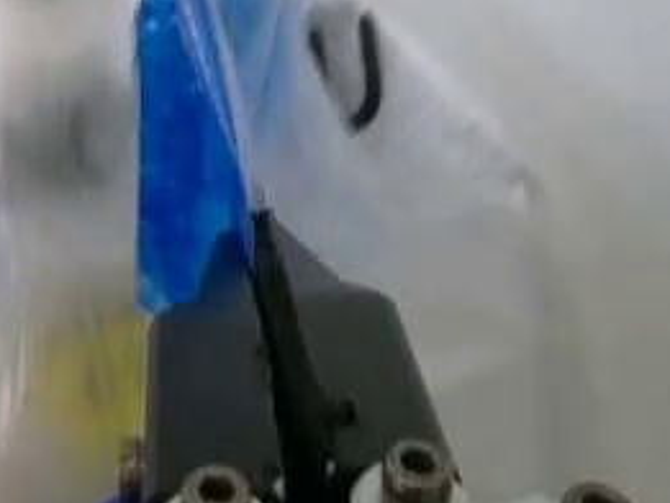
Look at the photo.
| 3D dist the surface at (545,427) to the surface at (234,424) | 243 mm |
| distance to the surface at (93,273) minus distance to the surface at (234,424) | 228 mm |
| depth at the surface at (653,119) | 338 mm |
| line length the surface at (93,273) to the surface at (635,260) | 216 mm |
| farthest of the surface at (545,427) and the surface at (224,432) | the surface at (545,427) |
